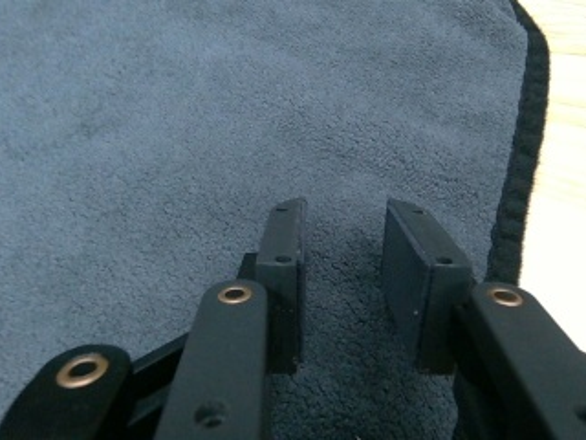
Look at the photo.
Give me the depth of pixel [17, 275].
11 cm
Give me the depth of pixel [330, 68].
16 cm
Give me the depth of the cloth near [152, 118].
16 cm
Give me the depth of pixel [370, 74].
15 cm
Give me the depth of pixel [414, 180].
12 cm
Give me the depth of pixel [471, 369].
6 cm
